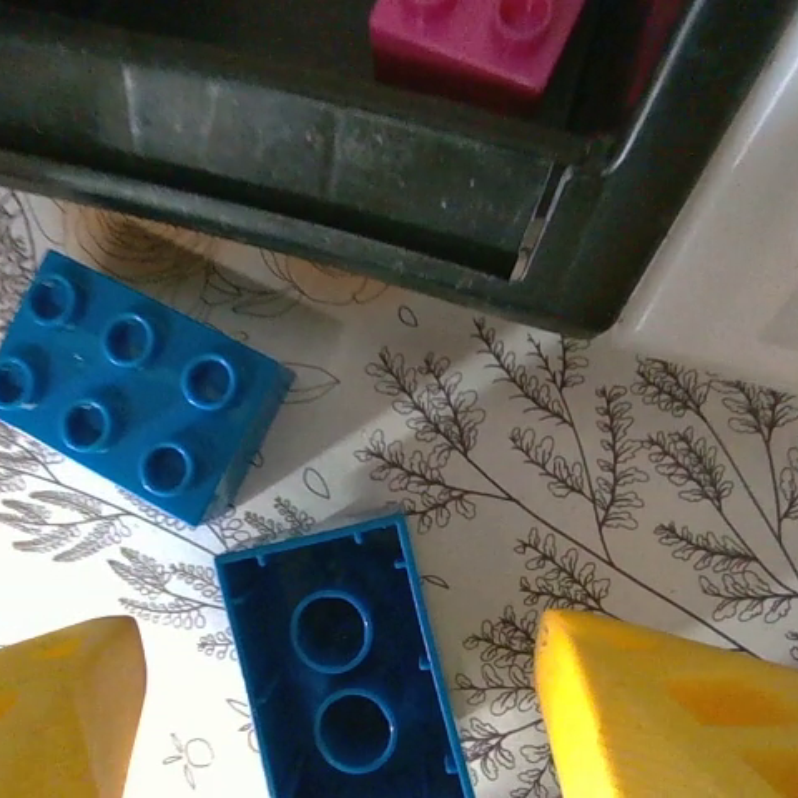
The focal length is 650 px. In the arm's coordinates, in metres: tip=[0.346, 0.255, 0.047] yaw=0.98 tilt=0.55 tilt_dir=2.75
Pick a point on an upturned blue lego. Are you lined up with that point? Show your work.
Upturned blue lego: pixel (336, 665)
Going straight down, the gripper lands at: (348, 626)
Gap right in the image ≈ -0.002 m
Gap up in the image ≈ -0.006 m
Image right, in the arm's axes = (cos(yaw), sin(yaw)) = (cos(0.98), sin(0.98)) = (0.557, 0.830)
Image up, in the arm's axes = (-sin(yaw), cos(yaw)) = (-0.830, 0.557)
Move = gap right × image right + gap up × image up = -0.002 × (0.557, 0.830) + (-0.006) × (-0.830, 0.557) = (0.004, -0.005) m
New position = tip + move = (0.346, 0.255) + (0.004, -0.005) = (0.350, 0.250) m
Distance to move = √(0.004² + (-0.005)²) = 0.006 m
Lined up (within 0.02 m)? 0.006 < 0.02, so yes
